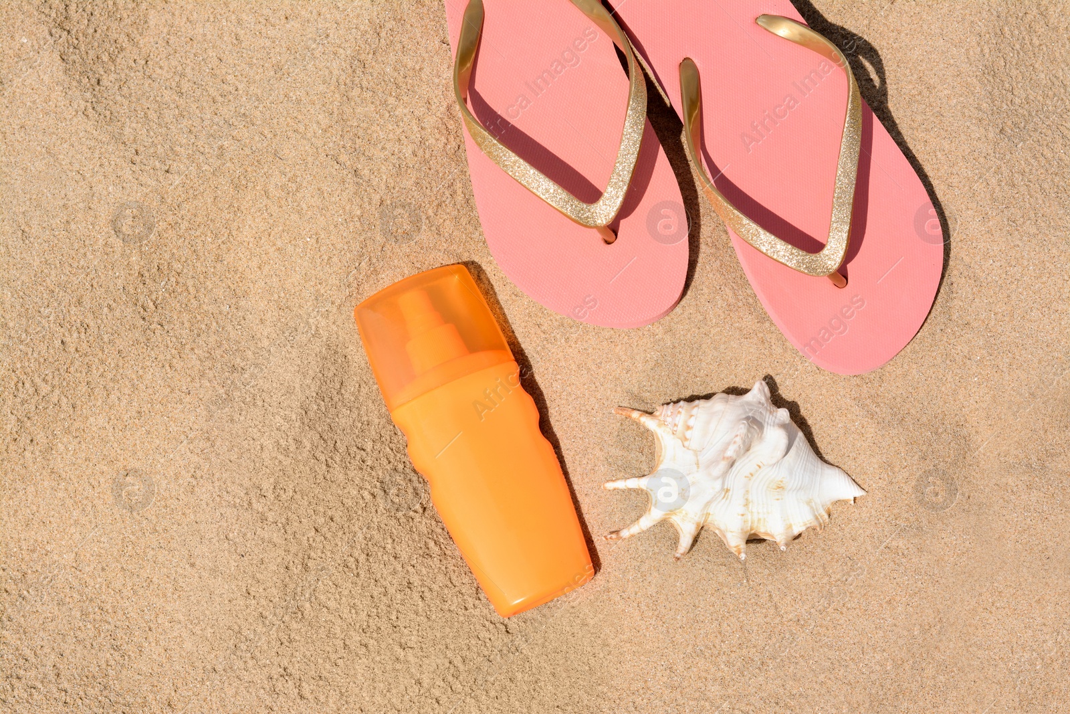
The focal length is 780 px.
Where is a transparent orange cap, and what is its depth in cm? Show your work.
Pixel: (428, 333)
Opposite edges: (367, 354), (490, 312)
Apparent span = √((490 - 367)² + (354 - 312)²) = 130 px
Physical span ≈ 6.0 cm
Depth = focal length × physical span / apparent span = 780 × 6.0 / 130 = 36.0 cm
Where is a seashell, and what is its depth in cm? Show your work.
Pixel: (734, 473)
Opposite edges: (606, 484), (865, 492)
Apparent span = √((865 - 606)² + (492 - 484)²) = 259 px
Physical span ≈ 11.8 cm
Depth = focal length × physical span / apparent span = 780 × 11.8 / 259 = 35.5 cm
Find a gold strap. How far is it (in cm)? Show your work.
Pixel: (842, 167)
Opposite edges: (757, 19), (814, 274)
Apparent span = √((814 - 757)² + (274 - 19)²) = 261 px
Physical span ≈ 11.7 cm
Depth = focal length × physical span / apparent span = 780 × 11.7 / 261 = 35.0 cm
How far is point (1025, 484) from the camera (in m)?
0.373
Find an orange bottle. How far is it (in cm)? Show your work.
Pixel: (476, 435)
Opposite edges: (406, 278), (550, 599)
Apparent span = √((550 - 406)² + (599 - 278)²) = 352 px
Physical span ≈ 15.9 cm
Depth = focal length × physical span / apparent span = 780 × 15.9 / 352 = 35.2 cm
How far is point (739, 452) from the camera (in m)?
0.348
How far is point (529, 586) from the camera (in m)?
0.348
